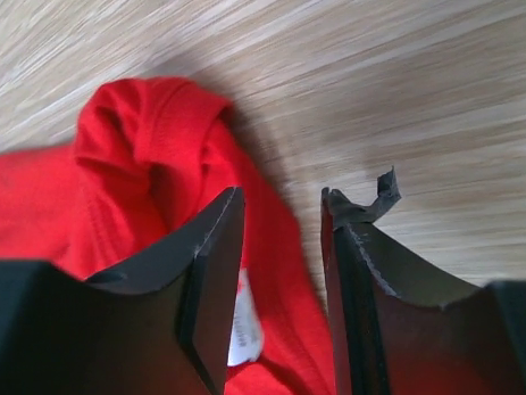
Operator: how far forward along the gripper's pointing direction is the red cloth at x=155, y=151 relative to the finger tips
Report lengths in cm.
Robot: 3.3 cm
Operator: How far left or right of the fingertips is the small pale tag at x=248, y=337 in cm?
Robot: 1.5 cm to the left
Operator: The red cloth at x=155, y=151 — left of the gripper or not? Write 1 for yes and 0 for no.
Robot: 1
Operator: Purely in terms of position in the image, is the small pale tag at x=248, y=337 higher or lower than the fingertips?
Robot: lower
